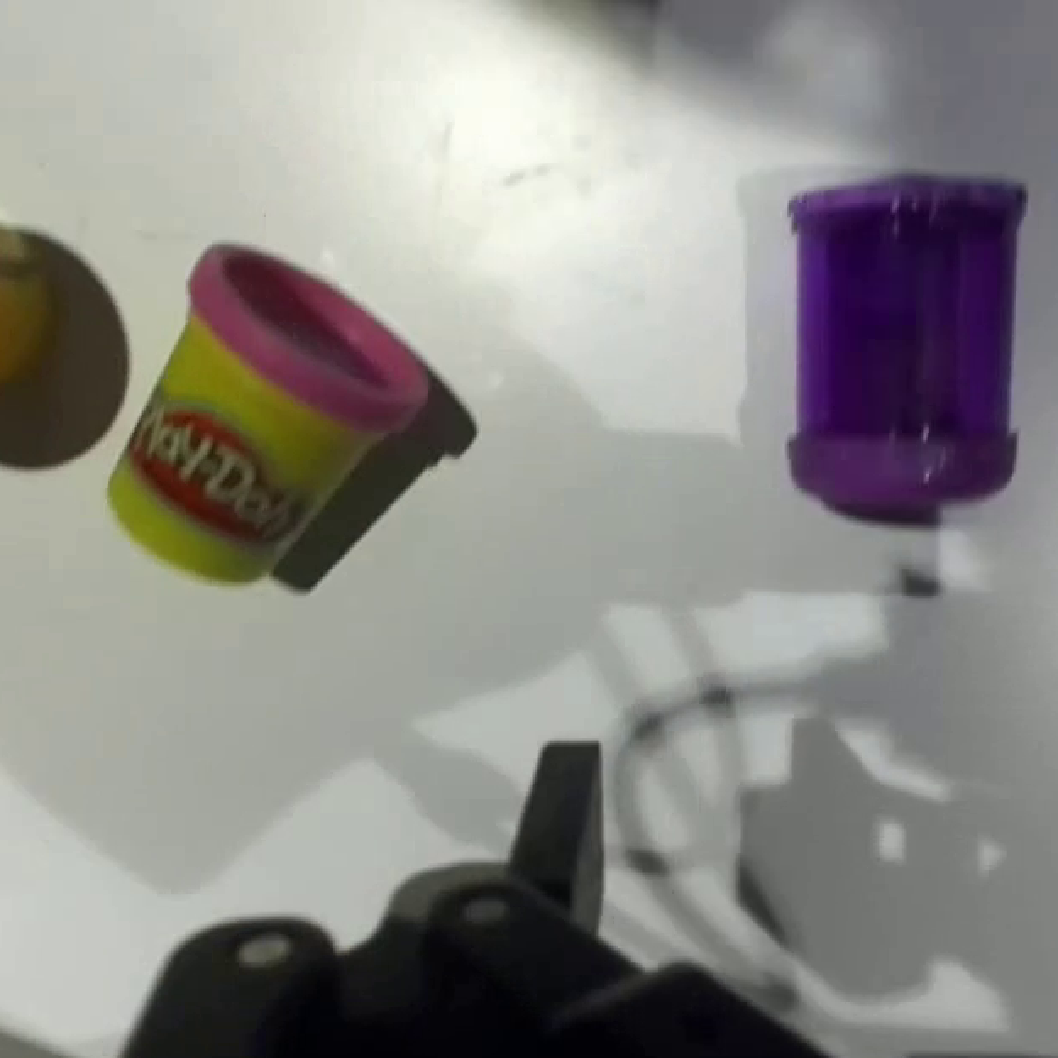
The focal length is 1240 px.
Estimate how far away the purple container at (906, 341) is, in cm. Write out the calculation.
Actual span ≈ 4.2 cm
Opposite edges: (797, 345), (1013, 352)
Span in pixels = sqrt((1013 - 797)^2 + (352 - 345)^2) = 216 px
Distance = focal length * actual span / span in pixels = 1240 * 4.2 / 216 = 24.1 cm
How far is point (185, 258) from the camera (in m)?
0.277
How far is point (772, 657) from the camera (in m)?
0.286
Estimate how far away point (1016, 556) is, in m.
0.278
